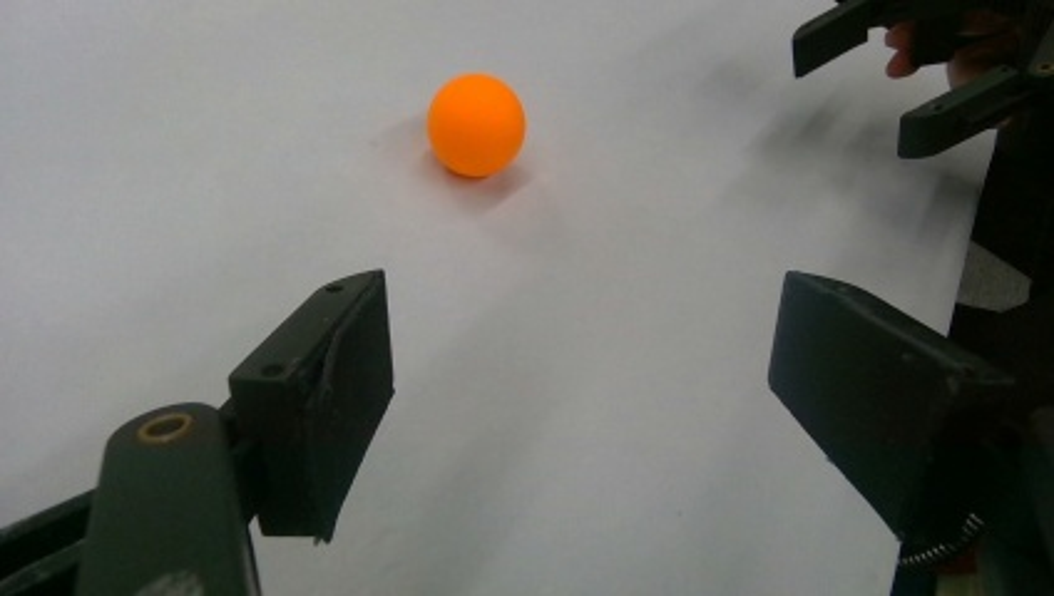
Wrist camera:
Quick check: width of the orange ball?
About 3.8 centimetres.
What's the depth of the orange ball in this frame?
About 20.8 centimetres.
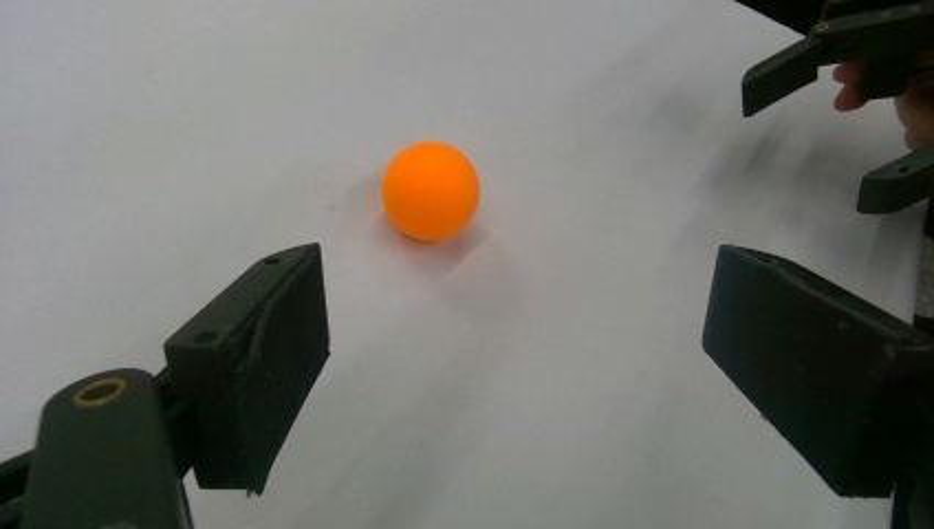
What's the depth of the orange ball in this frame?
About 18.6 centimetres.
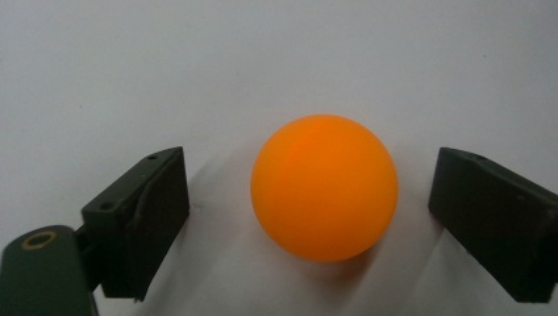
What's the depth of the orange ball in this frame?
About 6.9 centimetres.
